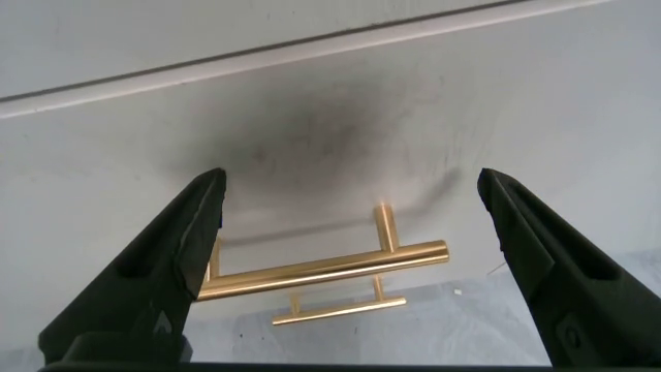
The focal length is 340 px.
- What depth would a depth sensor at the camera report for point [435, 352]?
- I'd say 56.1 cm.
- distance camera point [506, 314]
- I'd estimate 57.0 cm.
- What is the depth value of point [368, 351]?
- Maybe 57.5 cm.
